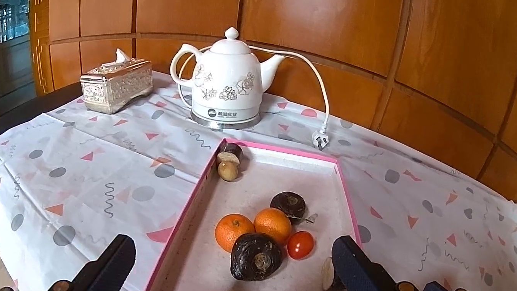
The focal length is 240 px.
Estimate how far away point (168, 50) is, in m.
0.644
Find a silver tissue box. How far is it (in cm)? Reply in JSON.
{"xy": [116, 87], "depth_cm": 48.5}
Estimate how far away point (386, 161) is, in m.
0.432
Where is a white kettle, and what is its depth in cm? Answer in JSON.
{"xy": [227, 83], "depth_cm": 42.1}
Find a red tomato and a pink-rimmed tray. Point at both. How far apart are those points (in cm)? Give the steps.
Red tomato: at (301, 245), depth ≈ 22.1 cm
Pink-rimmed tray: at (179, 237), depth ≈ 22.8 cm
Offset across the image ≈ 12.2 cm
Depth offset = 22.8 - 22.1 = 0.7 cm
Straight-line distance = sqrt(offset across the image^2 + depth offset^2) = sqrt(12.2^2 + 0.7^2) = 12.2 cm
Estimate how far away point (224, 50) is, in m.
0.419
